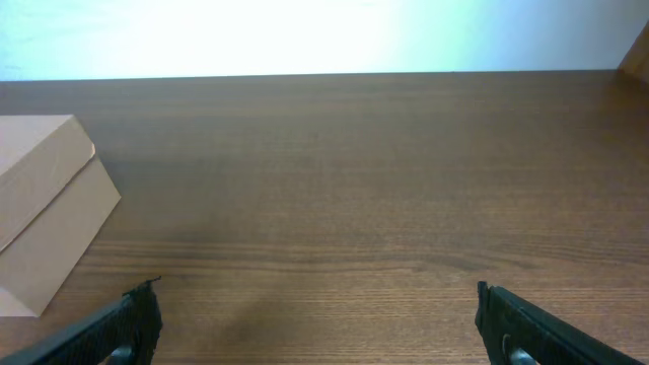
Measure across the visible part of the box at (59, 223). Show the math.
True span ≈ 14.1 cm
Opposite edges: (59, 116), (59, 286)
Span in the image = 286 − 116 = 170 px
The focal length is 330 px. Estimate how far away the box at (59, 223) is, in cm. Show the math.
Depth = focal length × true span / span in the image = 330 × 14.1 / 170 = 27.4 cm
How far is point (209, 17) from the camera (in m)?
0.538
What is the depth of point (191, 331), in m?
0.240
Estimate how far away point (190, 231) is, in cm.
31.3
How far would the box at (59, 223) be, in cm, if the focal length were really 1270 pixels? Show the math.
Depth = focal length × true span / span in the image = 1270 × 14.1 / 170 = 105.3 cm
